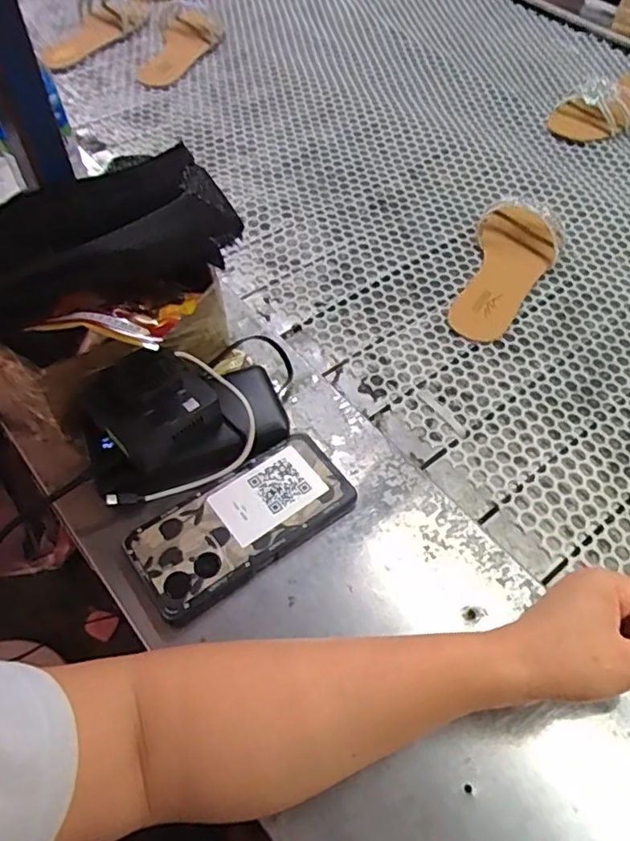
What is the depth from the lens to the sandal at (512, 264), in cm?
63.0
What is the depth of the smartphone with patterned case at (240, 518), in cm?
43.7
